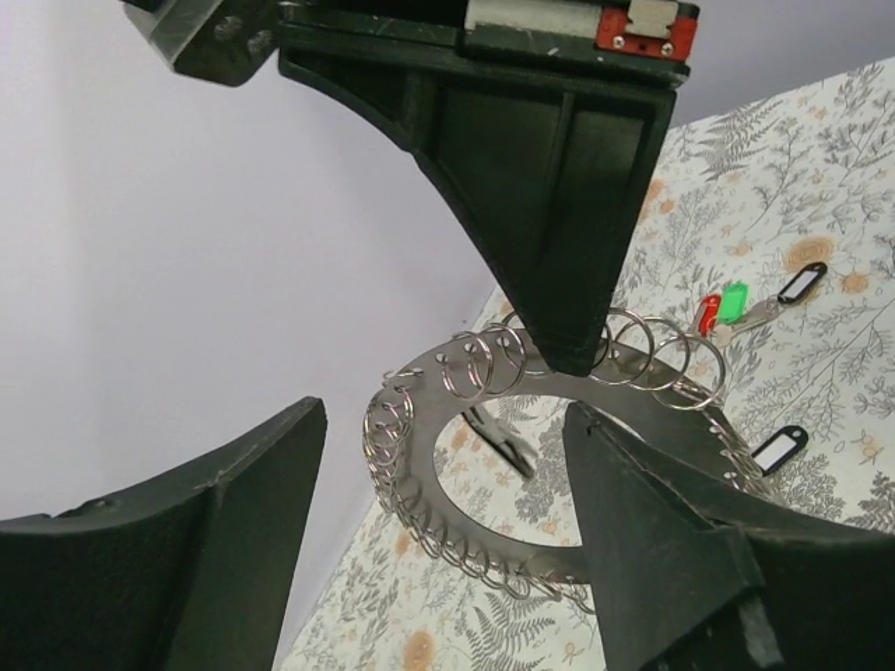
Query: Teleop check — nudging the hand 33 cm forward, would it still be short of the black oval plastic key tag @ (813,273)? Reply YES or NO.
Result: NO
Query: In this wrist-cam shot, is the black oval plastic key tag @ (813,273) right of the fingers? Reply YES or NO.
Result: YES
